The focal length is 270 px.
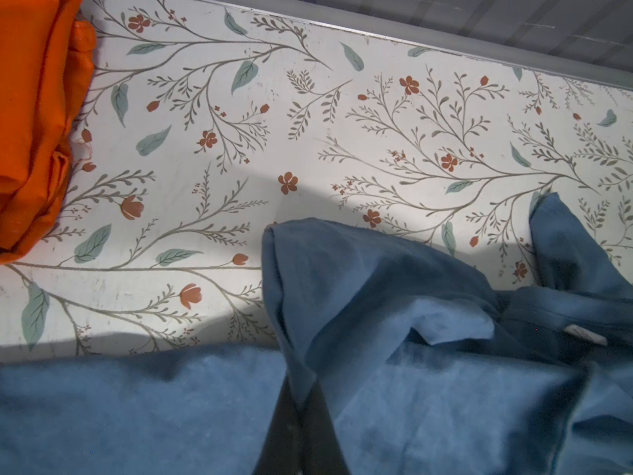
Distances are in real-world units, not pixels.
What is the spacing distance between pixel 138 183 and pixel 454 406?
0.25 m

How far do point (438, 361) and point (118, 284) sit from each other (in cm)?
21.2

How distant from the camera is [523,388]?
0.529 feet

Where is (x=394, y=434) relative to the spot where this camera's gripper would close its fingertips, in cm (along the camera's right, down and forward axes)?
(5.4, 6.1, 7.1)

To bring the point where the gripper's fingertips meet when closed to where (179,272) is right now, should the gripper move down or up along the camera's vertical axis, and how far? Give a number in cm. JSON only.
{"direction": "up", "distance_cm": 2.8}

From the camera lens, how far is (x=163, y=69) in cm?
20.7

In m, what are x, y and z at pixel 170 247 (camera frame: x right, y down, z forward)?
(-0.107, 0.007, 0.187)

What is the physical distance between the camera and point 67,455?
5.75 inches

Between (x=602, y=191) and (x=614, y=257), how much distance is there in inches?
2.37

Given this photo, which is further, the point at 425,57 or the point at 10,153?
the point at 425,57

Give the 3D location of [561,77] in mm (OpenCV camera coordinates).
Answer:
(250, -153, 291)

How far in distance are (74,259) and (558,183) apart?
0.41 metres

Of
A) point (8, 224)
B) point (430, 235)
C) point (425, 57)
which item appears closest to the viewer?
point (8, 224)

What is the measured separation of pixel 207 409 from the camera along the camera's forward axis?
0.538 ft

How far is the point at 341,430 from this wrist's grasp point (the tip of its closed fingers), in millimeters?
96

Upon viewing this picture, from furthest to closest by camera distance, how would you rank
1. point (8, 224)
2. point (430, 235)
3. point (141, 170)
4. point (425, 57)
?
point (425, 57) > point (430, 235) > point (141, 170) > point (8, 224)

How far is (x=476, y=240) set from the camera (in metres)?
0.24

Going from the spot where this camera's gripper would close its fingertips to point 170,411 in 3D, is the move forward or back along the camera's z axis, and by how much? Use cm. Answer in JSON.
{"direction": "forward", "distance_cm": 6.5}

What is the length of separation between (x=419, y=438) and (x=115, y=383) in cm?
18.7

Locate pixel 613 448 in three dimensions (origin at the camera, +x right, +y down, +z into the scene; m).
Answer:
(0.164, 0.110, 0.160)

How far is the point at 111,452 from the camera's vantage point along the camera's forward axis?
0.496ft

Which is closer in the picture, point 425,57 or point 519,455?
point 519,455

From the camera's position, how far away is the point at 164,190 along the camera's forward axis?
0.19 m

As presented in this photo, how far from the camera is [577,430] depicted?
6.33 inches

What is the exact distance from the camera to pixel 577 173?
0.27 metres

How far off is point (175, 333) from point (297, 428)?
5.69 inches

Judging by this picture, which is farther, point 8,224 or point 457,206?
point 457,206
